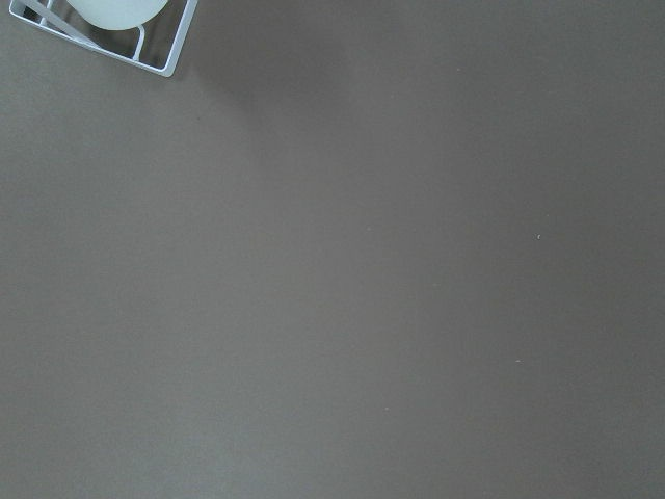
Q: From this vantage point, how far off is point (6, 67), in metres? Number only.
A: 0.386
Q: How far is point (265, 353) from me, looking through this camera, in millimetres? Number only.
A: 393
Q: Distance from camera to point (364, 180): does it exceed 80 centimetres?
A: nope
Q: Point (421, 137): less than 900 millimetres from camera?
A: yep
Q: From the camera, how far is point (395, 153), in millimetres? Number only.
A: 383
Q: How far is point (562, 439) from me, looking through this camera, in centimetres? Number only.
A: 39.2
